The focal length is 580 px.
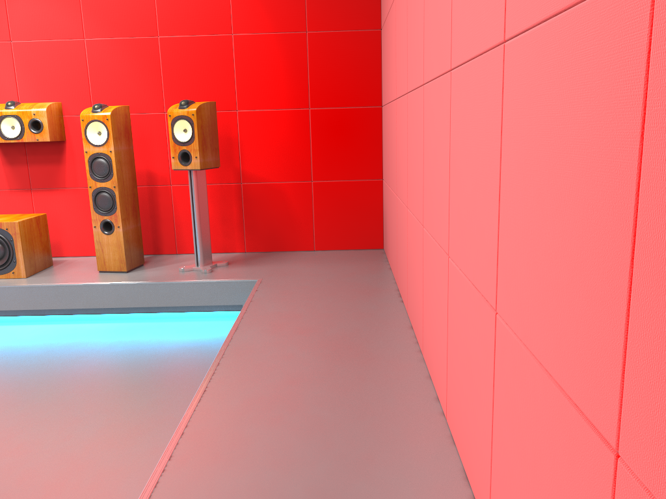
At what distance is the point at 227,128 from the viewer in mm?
3996

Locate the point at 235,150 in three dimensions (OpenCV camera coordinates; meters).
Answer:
(-0.68, -0.69, 4.03)

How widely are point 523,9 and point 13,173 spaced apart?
4.08 metres

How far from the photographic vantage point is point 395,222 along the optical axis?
3214 mm

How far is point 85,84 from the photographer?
395 cm

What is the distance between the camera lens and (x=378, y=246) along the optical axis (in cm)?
416

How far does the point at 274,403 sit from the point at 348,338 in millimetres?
616

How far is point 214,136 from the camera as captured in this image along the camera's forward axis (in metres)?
3.61

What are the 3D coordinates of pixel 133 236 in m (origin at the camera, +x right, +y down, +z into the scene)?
(-1.29, -0.08, 3.72)

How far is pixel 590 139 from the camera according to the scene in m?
0.68

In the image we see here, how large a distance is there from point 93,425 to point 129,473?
1.37 ft

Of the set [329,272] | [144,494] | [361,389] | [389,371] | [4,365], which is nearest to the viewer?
[144,494]

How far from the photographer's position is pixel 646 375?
0.57m

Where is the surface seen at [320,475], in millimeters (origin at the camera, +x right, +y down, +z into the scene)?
(-30, 572, 1461)

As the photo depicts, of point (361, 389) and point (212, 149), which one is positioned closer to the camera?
point (361, 389)

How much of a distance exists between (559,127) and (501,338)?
1.51 ft

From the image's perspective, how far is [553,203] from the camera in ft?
2.63

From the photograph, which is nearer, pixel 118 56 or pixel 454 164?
pixel 454 164

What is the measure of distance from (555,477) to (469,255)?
61cm

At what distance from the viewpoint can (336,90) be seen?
155 inches

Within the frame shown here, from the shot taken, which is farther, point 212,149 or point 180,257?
point 180,257

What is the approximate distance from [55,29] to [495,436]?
13.0 feet

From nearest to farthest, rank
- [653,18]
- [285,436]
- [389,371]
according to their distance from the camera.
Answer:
1. [653,18]
2. [285,436]
3. [389,371]
